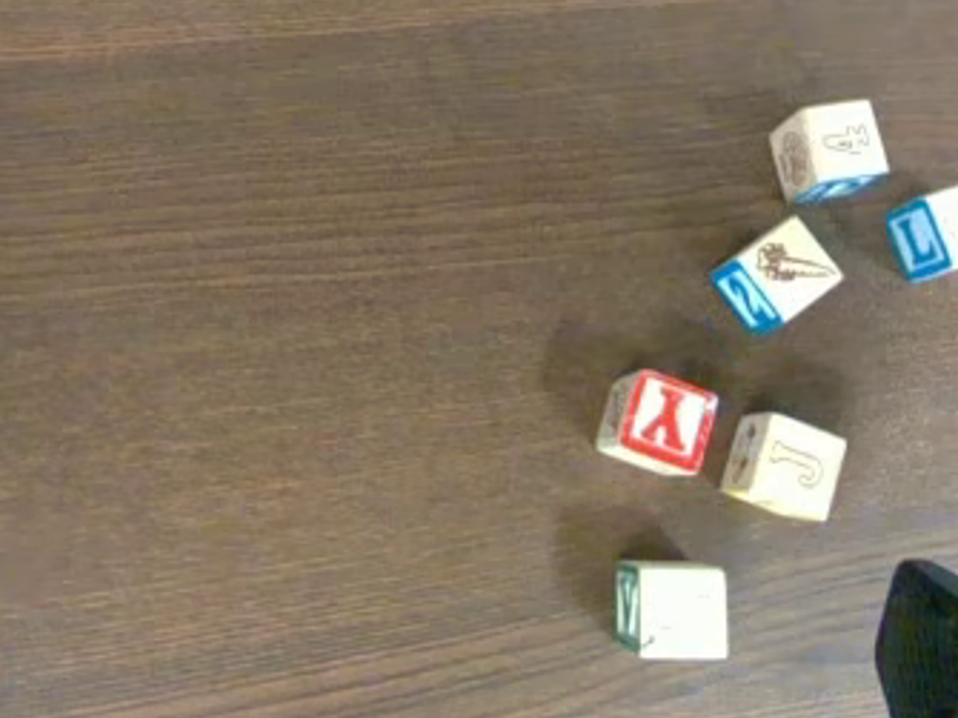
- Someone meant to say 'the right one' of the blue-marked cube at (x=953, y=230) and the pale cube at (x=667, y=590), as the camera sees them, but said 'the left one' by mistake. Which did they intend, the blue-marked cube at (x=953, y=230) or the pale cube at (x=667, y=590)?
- the blue-marked cube
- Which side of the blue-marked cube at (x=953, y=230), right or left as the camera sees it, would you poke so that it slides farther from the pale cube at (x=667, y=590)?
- left
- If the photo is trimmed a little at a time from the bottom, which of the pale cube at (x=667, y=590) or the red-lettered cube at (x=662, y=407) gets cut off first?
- the pale cube
